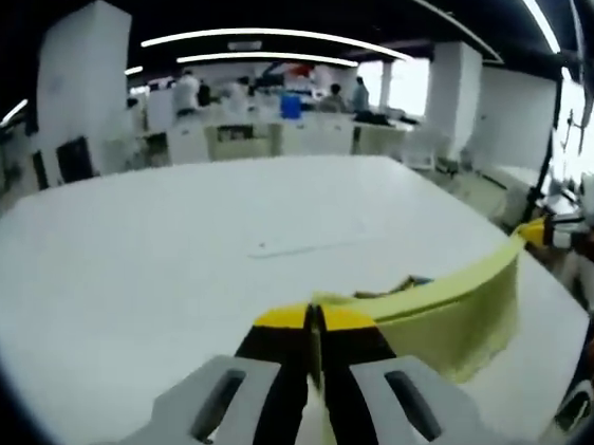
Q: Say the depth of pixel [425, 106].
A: 362 centimetres.
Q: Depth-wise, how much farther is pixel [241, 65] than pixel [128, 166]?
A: 280 centimetres.
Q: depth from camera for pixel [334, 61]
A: 512 centimetres.
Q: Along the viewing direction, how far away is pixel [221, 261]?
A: 40 centimetres.
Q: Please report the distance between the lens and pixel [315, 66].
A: 514 centimetres.
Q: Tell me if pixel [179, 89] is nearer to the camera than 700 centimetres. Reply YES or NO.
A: YES.
